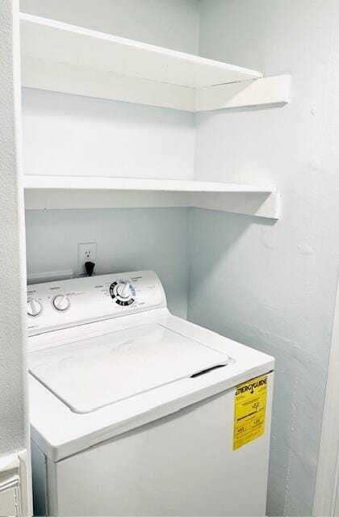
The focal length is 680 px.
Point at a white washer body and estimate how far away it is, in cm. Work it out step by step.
Position in the image: (136, 405)
Opposite edges: (30, 286), (236, 514)
Size in the image = √((236 - 30)² + (514 - 286)²) = 307 px
Real size ≈ 89.2 cm
Depth = focal length · real size / size in the image = 680 · 89.2 / 307 = 197.6 cm
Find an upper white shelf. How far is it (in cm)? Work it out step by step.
Position in the image: (127, 67)
Opposite edges: (23, 50), (284, 98)
Size in the image = √((284 - 23)² + (98 - 50)²) = 265 px
Real size ≈ 87.4 cm
Depth = focal length · real size / size in the image = 680 · 87.4 / 265 = 224.3 cm
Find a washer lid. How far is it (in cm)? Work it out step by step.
Position in the image: (119, 364)
Opposite edges: (35, 377), (228, 356)
Size in the image = √((228 - 35)² + (377 - 356)²) = 194 px
Real size ≈ 58.0 cm
Depth = focal length · real size / size in the image = 680 · 58.0 / 194 = 203.3 cm
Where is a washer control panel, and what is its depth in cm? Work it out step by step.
Position in the image: (90, 299)
Opposite edges: (27, 310), (161, 287)
Size in the image = √((161 - 27)² + (310 - 287)²) = 136 px
Real size ≈ 45.8 cm
Depth = focal length · real size / size in the image = 680 · 45.8 / 136 = 229.0 cm
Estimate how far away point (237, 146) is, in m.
2.479
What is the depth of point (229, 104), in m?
2.464
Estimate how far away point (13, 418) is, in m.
1.538
